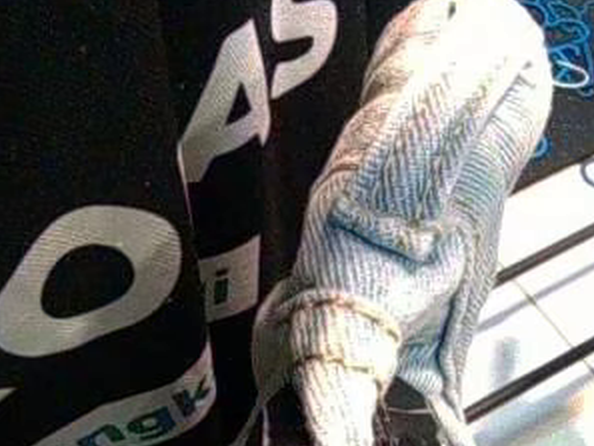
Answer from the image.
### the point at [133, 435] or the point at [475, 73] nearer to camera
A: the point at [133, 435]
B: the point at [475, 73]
B

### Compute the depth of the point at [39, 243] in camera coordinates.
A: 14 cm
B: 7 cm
A

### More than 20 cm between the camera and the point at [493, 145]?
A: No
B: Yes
A

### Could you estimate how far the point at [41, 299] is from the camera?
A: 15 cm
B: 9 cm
A

